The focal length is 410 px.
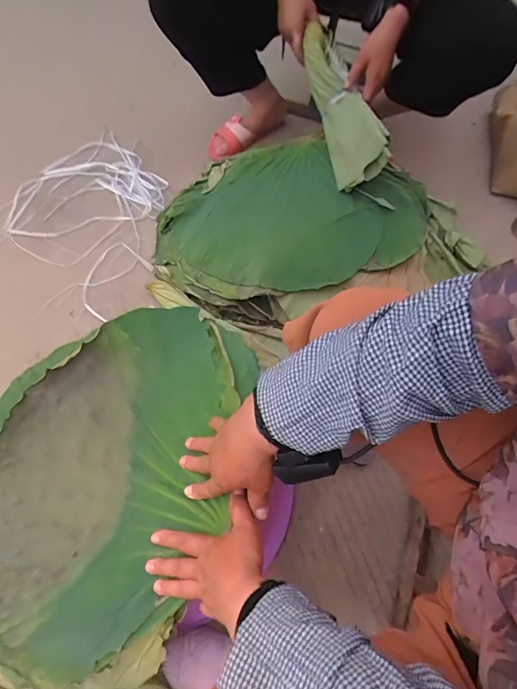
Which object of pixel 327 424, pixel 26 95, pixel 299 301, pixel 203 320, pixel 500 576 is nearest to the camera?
pixel 500 576

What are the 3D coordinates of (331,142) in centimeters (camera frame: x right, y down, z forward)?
(16.9, -46.6, 94.3)

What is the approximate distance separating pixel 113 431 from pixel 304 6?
93.4cm

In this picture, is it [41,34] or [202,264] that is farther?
[41,34]

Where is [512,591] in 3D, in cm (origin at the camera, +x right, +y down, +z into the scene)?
(16.6, 16.1, 26.6)

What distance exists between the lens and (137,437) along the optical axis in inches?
23.39

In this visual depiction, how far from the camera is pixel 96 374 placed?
2.058ft

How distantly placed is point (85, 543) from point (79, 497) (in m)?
0.059

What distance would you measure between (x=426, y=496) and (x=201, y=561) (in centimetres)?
27.7

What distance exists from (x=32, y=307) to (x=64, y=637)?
0.739 m

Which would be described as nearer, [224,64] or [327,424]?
[327,424]

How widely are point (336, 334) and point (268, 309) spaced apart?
54.1cm

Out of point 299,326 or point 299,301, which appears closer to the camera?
point 299,326

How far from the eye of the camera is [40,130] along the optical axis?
1.334 meters

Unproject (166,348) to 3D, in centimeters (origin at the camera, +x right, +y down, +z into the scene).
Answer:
(-14.6, 0.6, 65.2)

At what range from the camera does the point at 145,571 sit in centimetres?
52.6

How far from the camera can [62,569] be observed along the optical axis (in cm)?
53.1

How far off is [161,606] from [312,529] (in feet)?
1.096

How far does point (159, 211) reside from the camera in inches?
44.08

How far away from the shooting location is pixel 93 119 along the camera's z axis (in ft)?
4.225

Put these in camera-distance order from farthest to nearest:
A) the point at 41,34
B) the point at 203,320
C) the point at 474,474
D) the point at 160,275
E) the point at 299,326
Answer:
the point at 41,34 > the point at 160,275 > the point at 203,320 > the point at 299,326 > the point at 474,474

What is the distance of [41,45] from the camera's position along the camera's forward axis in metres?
1.122

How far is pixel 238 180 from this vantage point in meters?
1.024
